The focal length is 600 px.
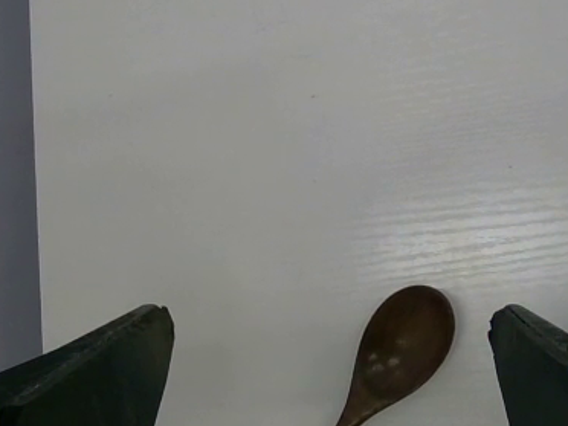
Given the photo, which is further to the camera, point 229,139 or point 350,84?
point 229,139

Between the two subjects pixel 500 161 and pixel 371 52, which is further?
pixel 371 52

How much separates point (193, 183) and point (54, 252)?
86 millimetres

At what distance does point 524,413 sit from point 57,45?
301mm

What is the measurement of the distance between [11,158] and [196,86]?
12.1 centimetres

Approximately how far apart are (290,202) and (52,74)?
0.507 ft

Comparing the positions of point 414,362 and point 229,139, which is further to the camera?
point 229,139

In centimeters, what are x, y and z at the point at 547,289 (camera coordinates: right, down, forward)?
(10.0, 2.9, 21.7)

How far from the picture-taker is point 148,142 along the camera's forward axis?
301 millimetres

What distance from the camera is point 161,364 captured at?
147mm

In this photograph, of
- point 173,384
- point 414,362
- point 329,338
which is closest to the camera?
point 414,362

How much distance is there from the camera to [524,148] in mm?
227

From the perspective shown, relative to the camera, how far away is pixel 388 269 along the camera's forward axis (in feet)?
0.799

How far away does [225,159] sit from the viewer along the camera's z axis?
28.2cm

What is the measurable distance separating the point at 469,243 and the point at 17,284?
242 millimetres

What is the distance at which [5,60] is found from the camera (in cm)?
35.0

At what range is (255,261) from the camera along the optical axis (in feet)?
0.883

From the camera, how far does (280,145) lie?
271 mm

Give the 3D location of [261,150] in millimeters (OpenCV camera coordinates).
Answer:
(-9, -28, 275)

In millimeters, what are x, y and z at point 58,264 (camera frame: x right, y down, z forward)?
(-113, 27, 313)

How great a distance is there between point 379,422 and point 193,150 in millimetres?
150

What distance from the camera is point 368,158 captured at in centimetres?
25.3

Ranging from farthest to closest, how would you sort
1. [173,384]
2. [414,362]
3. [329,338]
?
[173,384] > [329,338] > [414,362]
